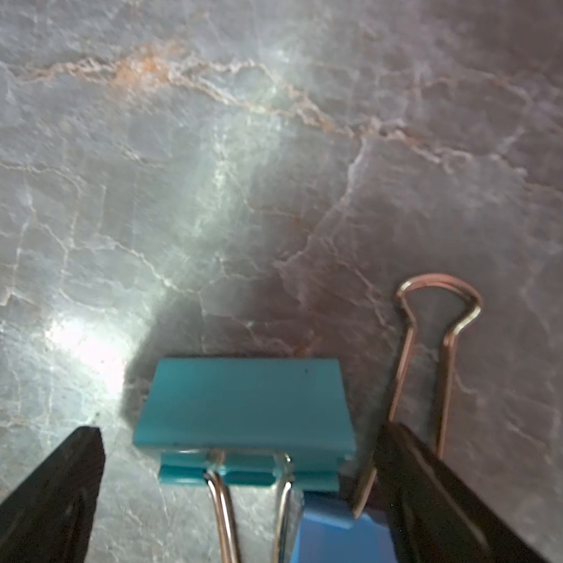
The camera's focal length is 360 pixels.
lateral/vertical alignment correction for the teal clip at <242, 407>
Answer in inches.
0.1 in to the right, then 0.6 in up
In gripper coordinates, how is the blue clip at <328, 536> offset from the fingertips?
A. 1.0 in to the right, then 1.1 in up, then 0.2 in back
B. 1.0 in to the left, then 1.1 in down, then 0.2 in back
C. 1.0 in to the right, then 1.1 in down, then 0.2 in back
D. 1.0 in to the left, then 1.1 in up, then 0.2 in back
C.
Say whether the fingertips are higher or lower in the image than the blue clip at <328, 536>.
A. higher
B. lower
A.
